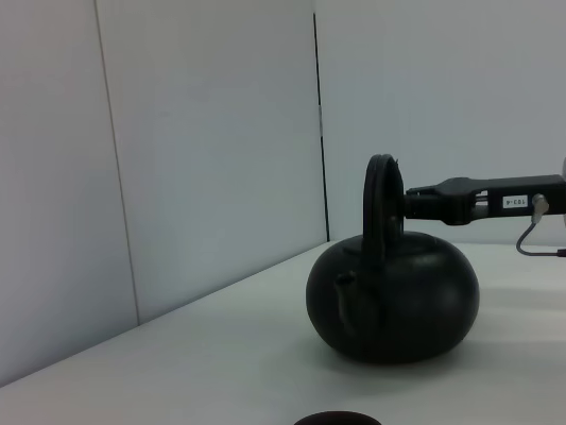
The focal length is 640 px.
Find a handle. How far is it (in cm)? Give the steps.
Position in the image: (382, 191)
Opposite edges: (382, 264), (384, 155)
Apparent size = sqrt((384 - 382)**2 + (264 - 155)**2) = 109 px
Physical size ~ 8.2 cm
Depth = focal length * physical size / apparent size = 640 * 8.2 / 109 = 48.1 cm
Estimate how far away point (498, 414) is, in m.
0.407
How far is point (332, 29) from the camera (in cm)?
89.8
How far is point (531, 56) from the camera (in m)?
0.776
